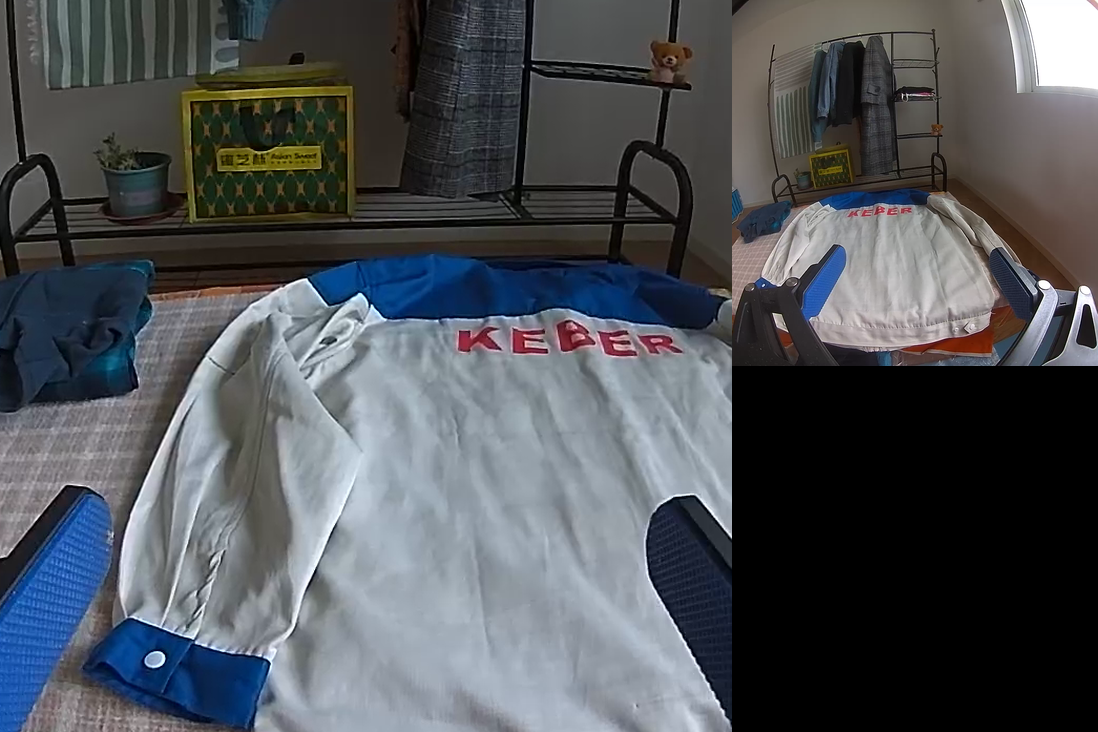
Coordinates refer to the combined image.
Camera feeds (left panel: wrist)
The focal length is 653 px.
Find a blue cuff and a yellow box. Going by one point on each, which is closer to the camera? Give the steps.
Blue cuff: at (172, 669), depth ≈ 33.7 cm
Yellow box: at (267, 155), depth ≈ 120.4 cm
Comparison: 33.7 < 120.4
Closer: blue cuff
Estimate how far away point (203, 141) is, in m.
1.19
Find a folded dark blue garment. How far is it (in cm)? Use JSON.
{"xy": [26, 343], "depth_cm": 57.2}
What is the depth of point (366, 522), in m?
0.44
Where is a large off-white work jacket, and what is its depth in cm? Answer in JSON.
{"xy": [477, 543], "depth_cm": 43.4}
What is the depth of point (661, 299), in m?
0.79
